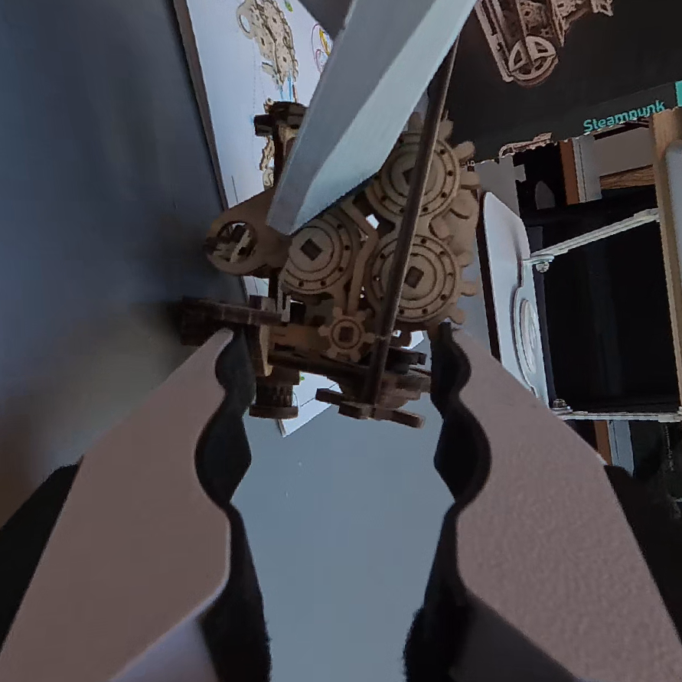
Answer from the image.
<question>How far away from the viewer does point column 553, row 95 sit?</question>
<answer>About 35.1 cm.</answer>
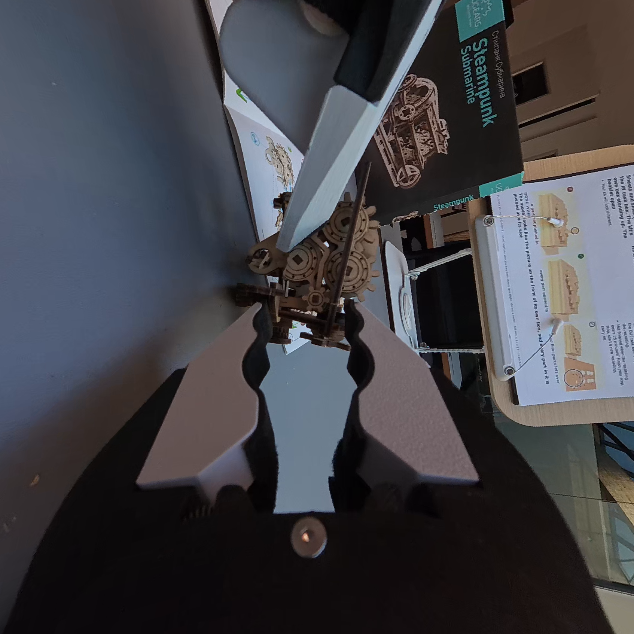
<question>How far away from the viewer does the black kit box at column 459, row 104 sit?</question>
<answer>About 32.8 cm.</answer>
